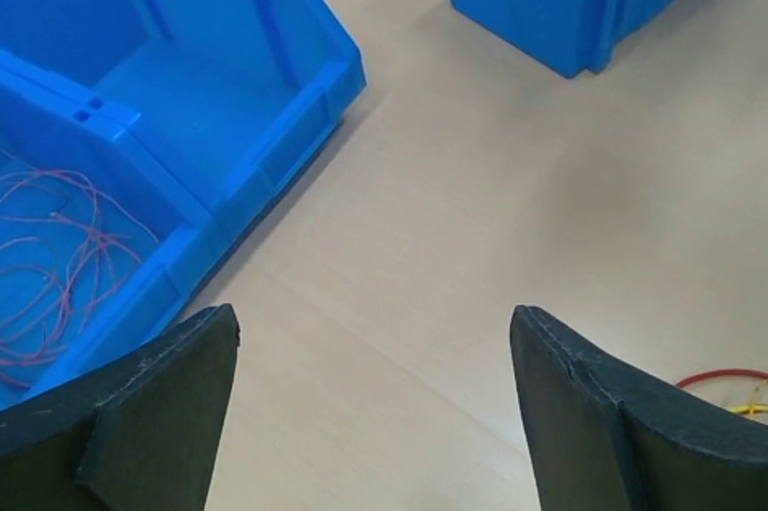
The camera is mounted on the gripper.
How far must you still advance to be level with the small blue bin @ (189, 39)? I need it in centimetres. 37.4
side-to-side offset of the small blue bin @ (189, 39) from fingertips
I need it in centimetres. left by 16.2
